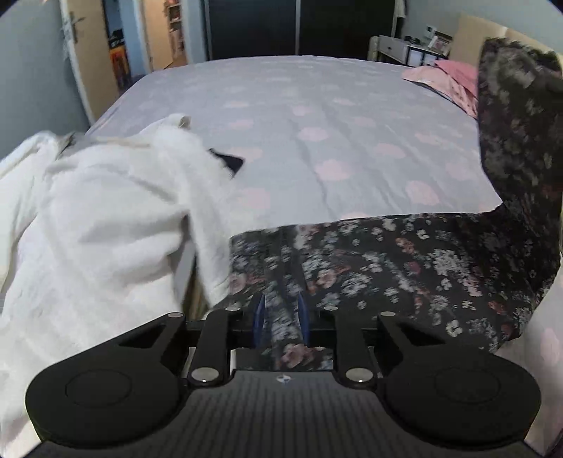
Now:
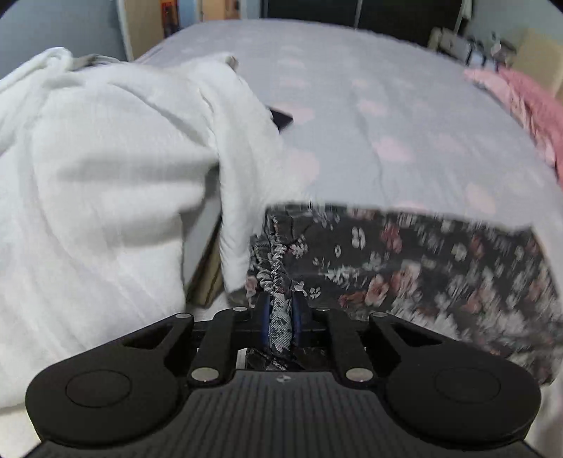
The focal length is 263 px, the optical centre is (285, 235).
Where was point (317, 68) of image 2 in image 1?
[261, 105]
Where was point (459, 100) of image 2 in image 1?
[397, 104]
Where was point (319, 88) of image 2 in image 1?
[264, 126]
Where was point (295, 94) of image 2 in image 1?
[244, 136]
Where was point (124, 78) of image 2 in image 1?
[105, 158]
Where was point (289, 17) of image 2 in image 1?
[233, 52]
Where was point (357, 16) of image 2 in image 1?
[296, 39]
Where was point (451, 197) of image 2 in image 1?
[392, 198]
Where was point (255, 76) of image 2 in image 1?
[207, 124]
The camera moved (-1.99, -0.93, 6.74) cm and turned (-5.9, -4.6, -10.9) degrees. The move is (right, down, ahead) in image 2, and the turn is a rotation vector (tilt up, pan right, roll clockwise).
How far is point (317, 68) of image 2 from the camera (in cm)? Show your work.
Match in image 1: (261, 105)
Lens distortion: too large to triangulate
Depth by eye: about 55.9 cm
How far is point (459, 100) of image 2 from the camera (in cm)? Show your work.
Match in image 1: (397, 104)
Lens distortion: too large to triangulate
Depth by eye: about 59.2 cm
